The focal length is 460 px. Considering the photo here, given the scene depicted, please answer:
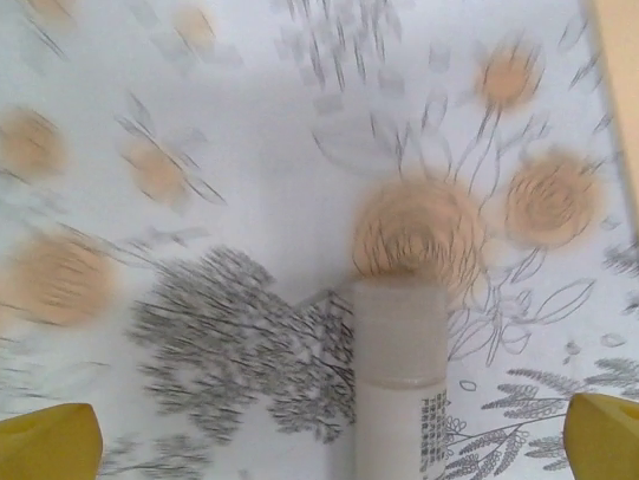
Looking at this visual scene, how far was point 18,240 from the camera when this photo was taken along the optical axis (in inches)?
5.25

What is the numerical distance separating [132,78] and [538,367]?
149 mm

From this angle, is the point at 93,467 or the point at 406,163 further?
the point at 406,163

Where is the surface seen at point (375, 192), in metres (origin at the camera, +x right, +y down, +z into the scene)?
(0.016, -0.014, 0.136)

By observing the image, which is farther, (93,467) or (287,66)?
(287,66)

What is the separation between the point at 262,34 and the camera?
0.430ft

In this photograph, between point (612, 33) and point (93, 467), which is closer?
point (93, 467)

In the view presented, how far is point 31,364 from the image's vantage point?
0.14m

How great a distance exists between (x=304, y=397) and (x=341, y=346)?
0.065ft

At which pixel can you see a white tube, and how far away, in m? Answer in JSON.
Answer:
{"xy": [400, 407], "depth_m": 0.122}

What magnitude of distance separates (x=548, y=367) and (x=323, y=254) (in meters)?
0.08

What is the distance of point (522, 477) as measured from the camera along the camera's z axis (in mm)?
145

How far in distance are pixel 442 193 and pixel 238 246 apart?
0.205ft

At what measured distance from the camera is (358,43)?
132mm

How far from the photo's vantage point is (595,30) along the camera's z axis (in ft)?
0.44

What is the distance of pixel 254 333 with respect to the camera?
0.14 m

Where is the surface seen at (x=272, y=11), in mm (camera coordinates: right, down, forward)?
(-13, -64, 131)

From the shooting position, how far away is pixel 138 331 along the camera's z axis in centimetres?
13.7
